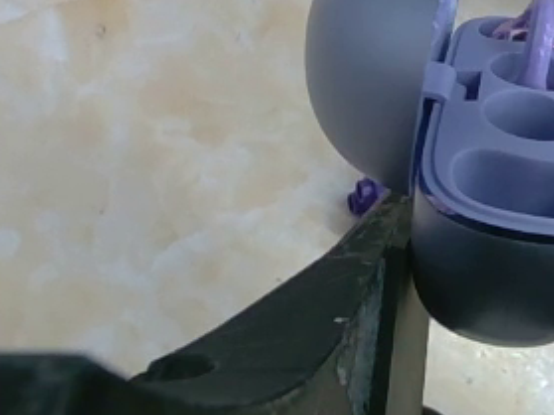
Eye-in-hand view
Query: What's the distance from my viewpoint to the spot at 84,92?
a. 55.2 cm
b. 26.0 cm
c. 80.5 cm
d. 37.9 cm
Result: d.
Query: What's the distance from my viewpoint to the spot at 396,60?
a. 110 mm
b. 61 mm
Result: a.
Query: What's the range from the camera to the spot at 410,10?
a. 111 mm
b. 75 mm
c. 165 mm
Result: a.
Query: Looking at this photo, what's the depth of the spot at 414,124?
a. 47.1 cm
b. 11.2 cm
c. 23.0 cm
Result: b.
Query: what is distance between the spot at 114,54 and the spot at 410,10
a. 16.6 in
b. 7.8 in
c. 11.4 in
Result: c.
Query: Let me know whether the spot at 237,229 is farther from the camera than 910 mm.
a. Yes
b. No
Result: b.
